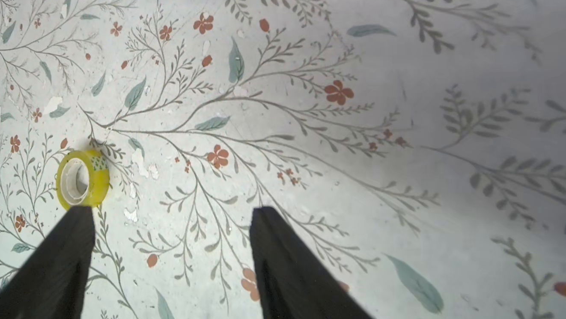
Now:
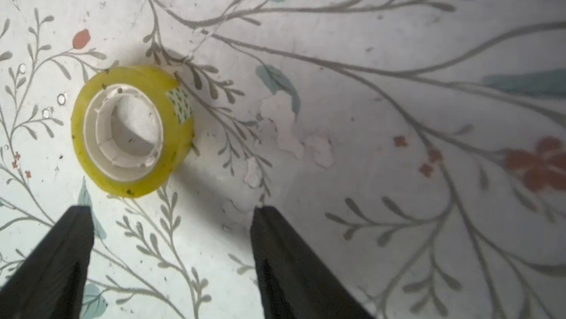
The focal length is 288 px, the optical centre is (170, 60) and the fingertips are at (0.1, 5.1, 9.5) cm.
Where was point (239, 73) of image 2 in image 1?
[123, 144]
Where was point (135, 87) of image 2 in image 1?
[78, 158]
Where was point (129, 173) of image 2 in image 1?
[79, 200]
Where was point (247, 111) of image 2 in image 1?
[127, 161]
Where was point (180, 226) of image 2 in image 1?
[108, 229]
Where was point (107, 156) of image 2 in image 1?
[71, 196]
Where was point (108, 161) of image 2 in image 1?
[71, 198]
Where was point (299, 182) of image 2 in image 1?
[148, 190]
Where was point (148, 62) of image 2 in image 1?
[90, 147]
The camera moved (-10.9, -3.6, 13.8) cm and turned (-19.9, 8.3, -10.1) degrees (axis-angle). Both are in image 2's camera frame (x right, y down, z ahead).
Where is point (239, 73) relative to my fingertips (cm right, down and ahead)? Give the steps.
Same point in image 1: (123, 144)
Lens distortion: small
With the camera's turn undone = (123, 144) rotated by (19.9, -8.3, 10.1) degrees = (76, 30)
Parallax in x = 76 - 239 = -163 px
Pixels from centre = 76 - 170 = -94 px
Depth = (focal length * move right - pixels from centre * move ahead) / parallax = (288 * (-10.9) - (-94) * 13.8) / (-163) = (-3139.2 - (-1297.2)) / (-163) = -1842 / (-163) = 11.3 cm
Right of the camera = (x - centre x) * depth / focal length = (239 - 170) * 11.3 / 288 = 2.7 cm
Down from the camera = (y - centre y) * depth / focal length = (73 - 60) * 11.3 / 288 = 0.5 cm
From the fingertips = (right, down, depth) - fingertips = (2.7, 0.5, 11.3) - (0.1, 5.1, 9.5) = (2.6, -4.6, 1.8) cm
Would closing now pinch that exact spot? no
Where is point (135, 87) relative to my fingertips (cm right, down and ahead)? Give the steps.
Same point in image 1: (78, 158)
Lens distortion: small
With the camera's turn undone = (78, 158) rotated by (19.9, -8.3, 10.1) degrees = (27, 36)
Parallax in x = 27 - 135 = -108 px
Pixels from centre = 27 - 170 = -143 px
Depth = (focal length * move right - pixels from centre * move ahead) / parallax = (288 * (-10.9) - (-143) * 13.8) / (-108) = (-3139.2 - (-1973.4)) / (-108) = -1165.8 / (-108) = 10.8 cm
Right of the camera = (x - centre x) * depth / focal length = (135 - 170) * 10.8 / 288 = -1.3 cm
Down from the camera = (y - centre y) * depth / focal length = (87 - 60) * 10.8 / 288 = 1.0 cm
From the fingertips = (right, down, depth) - fingertips = (-1.3, 1.0, 10.8) - (0.1, 5.1, 9.5) = (-1.4, -4.1, 1.3) cm
Would closing now pinch that exact spot? no
